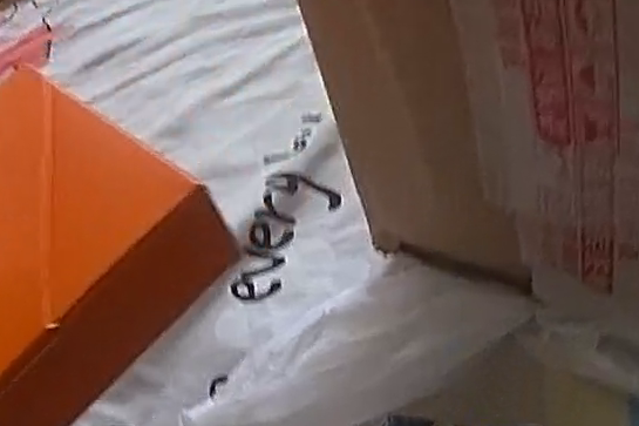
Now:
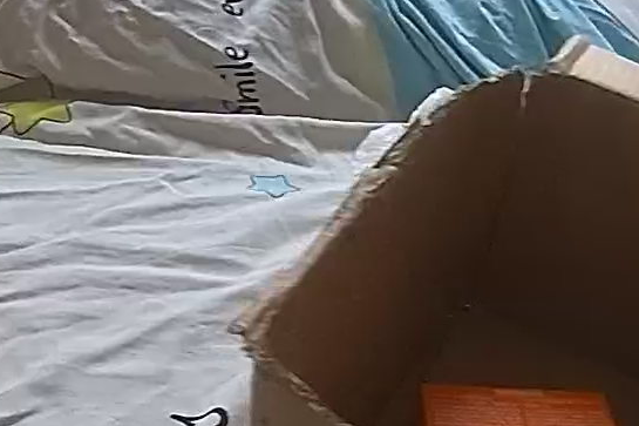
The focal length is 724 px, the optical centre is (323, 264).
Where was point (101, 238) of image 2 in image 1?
[220, 8]
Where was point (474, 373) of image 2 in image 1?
hidden
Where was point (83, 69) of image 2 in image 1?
out of view
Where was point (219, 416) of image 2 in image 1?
hidden
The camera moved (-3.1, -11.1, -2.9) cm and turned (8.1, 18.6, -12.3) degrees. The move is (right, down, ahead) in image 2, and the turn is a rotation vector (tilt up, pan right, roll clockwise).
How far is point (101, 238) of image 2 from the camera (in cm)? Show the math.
Match in image 1: (220, 8)
Lens distortion: too large to triangulate
Estimated depth: about 44.6 cm
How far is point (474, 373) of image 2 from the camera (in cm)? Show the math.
Match in image 1: hidden, so can't triangulate
Estimated depth: about 38.1 cm
